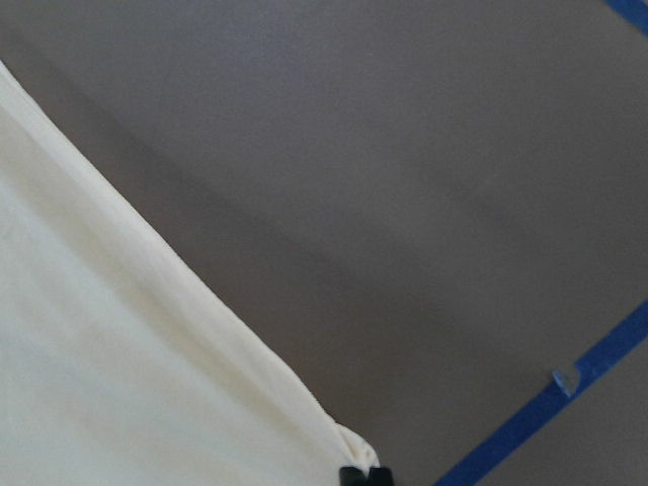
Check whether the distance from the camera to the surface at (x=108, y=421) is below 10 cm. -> no
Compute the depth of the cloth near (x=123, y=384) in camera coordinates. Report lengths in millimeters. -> The camera is 214 mm from the cloth near (x=123, y=384).
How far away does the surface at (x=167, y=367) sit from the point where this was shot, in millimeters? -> 204 mm from the camera.
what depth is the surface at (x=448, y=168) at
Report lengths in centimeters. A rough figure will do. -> 20 cm or so.
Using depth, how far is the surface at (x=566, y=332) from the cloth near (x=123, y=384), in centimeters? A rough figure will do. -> Around 19 cm.
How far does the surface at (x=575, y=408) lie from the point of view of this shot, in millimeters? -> I'd say 184 mm.
